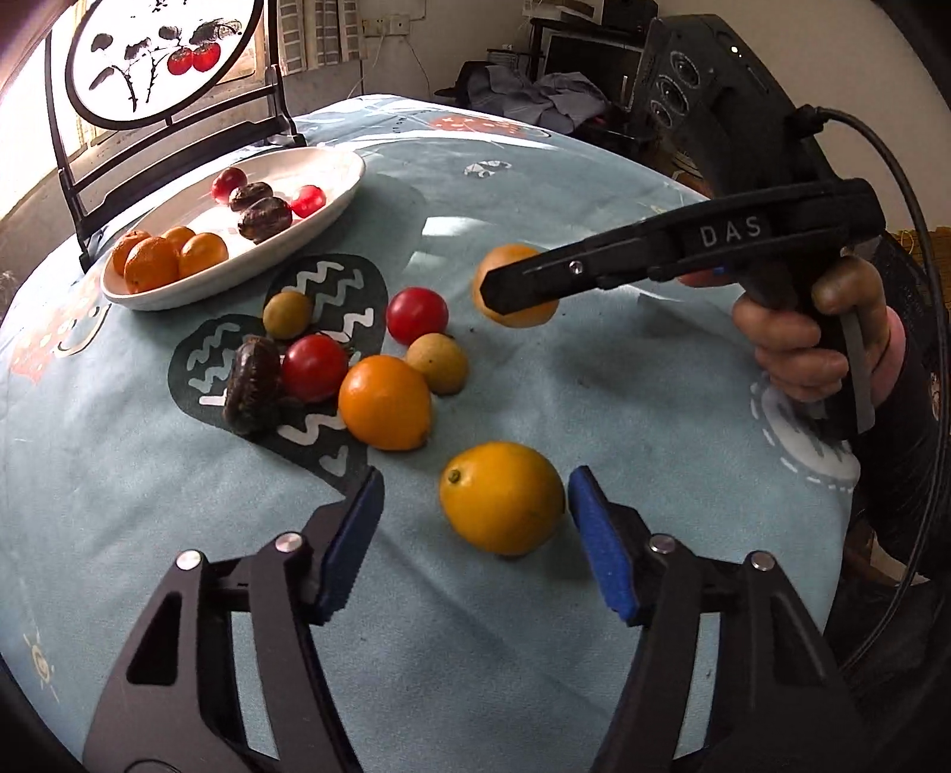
If I poke the dark wrinkled fruit seen at column 265, row 218 on its left side, will it slide toward the centre of the photo? Answer in JSON.
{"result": "yes"}
If a radar at the camera scanned the scene, which of the dark wrinkled fruit seen at column 265, row 218 or the orange seen at column 384, row 404 would give the shorter echo delay? Answer in JSON.
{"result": "the orange"}
If the photo is rotated 90 degrees clockwise, which ends up farther left: the dark wrinkled fruit seen at column 265, row 218 or the orange seen at column 384, row 404? Answer in JSON.
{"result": "the orange"}
Is the dark wrinkled fruit seen at column 265, row 218 farther from the right or left edge of the photo? Answer in JSON.
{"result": "right"}
Suppose a depth sensor's output is colored so far things are bright and near things are dark. Which of the dark wrinkled fruit seen at column 265, row 218 or the orange seen at column 384, row 404 shows up brighter? Answer in JSON.
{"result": "the dark wrinkled fruit"}
A caption banner slides in from one edge of the photo. From which edge, top or bottom, must it come to cover the orange seen at column 384, row 404 before the dark wrinkled fruit seen at column 265, row 218? Answer in JSON.
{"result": "bottom"}
